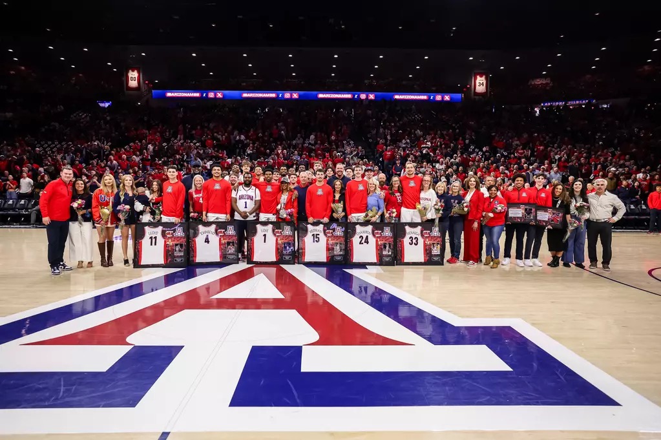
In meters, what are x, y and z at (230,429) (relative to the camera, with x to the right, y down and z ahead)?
(-0.67, 1.41, 2.77)

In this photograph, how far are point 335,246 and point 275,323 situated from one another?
11.6ft

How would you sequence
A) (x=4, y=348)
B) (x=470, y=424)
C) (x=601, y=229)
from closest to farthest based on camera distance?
(x=470, y=424)
(x=4, y=348)
(x=601, y=229)

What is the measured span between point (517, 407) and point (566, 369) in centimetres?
95

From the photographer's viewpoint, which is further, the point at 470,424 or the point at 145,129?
the point at 145,129

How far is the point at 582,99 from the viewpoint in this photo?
26.5m

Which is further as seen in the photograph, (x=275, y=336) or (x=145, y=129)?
(x=145, y=129)

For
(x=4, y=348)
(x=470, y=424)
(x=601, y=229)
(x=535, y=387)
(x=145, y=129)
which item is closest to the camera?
(x=470, y=424)

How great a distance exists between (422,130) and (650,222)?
1305 cm

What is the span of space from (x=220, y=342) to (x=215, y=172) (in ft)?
15.1

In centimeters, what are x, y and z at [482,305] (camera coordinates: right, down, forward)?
(208, 117, 563)

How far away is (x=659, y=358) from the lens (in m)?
3.98

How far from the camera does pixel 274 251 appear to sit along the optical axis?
820 cm

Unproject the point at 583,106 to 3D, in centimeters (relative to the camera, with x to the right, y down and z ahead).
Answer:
(1576, -707, 2570)

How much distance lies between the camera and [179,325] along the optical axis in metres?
4.71

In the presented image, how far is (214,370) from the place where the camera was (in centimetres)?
359

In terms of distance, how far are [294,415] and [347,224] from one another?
5457mm

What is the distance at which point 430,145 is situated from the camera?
22797mm

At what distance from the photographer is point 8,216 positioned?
15.1 meters

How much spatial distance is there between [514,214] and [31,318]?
805cm

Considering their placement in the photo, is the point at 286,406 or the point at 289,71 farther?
the point at 289,71

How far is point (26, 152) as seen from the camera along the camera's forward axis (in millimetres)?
19500

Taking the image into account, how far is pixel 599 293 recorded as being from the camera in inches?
250
